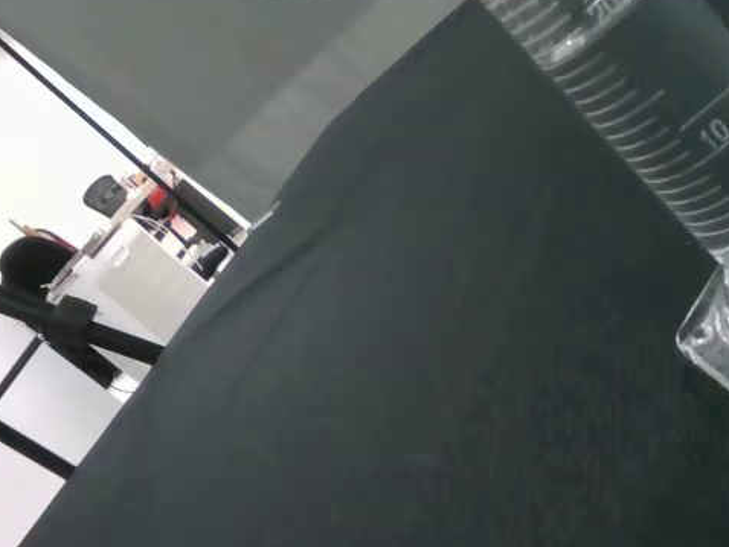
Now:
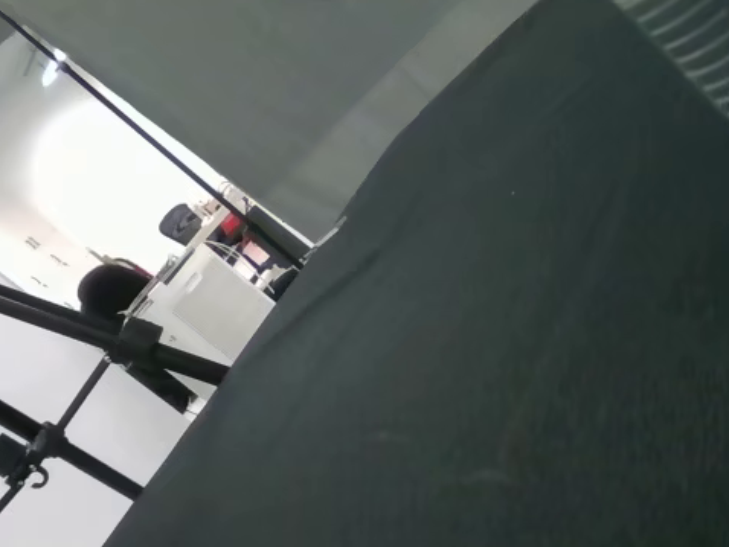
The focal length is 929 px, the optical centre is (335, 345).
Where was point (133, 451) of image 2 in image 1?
[60, 428]
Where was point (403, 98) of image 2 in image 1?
[335, 78]
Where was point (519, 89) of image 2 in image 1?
[449, 86]
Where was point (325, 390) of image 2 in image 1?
[264, 373]
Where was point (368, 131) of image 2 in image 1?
[299, 110]
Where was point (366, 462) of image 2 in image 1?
[305, 443]
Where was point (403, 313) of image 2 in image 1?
[339, 301]
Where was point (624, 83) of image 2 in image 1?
[546, 91]
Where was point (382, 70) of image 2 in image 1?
[314, 50]
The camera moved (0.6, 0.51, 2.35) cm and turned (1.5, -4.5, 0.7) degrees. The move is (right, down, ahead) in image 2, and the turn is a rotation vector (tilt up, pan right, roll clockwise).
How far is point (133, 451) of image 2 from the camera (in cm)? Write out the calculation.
Match in image 1: (60, 428)
Lens distortion: small
With the camera's turn undone = (60, 428) rotated by (-1.5, 4.5, -0.7) degrees = (138, 454)
Disparity in x = 138 - 133 = 5 px, too small to triangulate
Estimated depth ≈ 281.4 cm
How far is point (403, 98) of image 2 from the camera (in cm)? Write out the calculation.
Match in image 1: (335, 78)
Lens distortion: small
With the camera's turn undone = (335, 78) rotated by (-1.5, 4.5, -0.7) degrees = (405, 103)
Disparity in y = 103 - 98 = 5 px, too small to triangulate
Estimated depth ≈ 201.8 cm
